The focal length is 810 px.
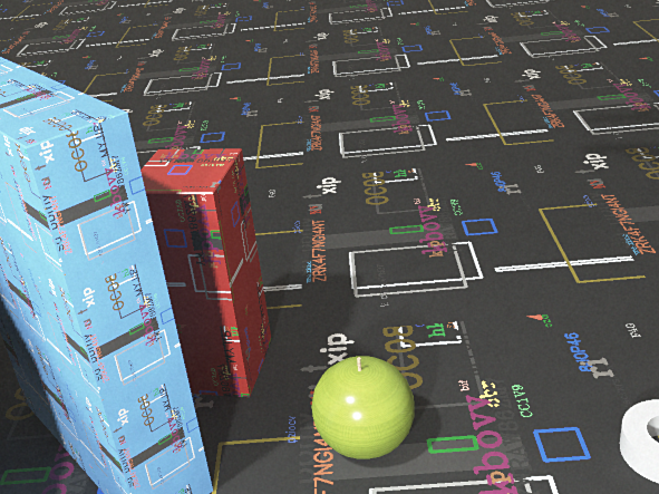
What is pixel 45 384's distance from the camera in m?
0.575

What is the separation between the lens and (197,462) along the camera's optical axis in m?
0.545

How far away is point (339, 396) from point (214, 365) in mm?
131

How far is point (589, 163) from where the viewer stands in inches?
37.48

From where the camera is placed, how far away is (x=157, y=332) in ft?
1.587

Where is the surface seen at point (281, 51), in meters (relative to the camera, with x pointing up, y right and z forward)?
(0.352, -0.087, 1.446)

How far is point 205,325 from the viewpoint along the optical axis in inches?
24.21

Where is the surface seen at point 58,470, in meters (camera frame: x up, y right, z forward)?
(-0.166, -0.202, 0.595)

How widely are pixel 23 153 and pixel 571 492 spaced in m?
0.402

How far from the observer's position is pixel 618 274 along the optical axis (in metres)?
0.751

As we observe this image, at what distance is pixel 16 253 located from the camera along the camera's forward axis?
19.18 inches

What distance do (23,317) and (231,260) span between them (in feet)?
0.491

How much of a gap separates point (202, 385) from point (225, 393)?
0.066ft

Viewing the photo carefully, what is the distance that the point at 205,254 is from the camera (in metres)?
0.581
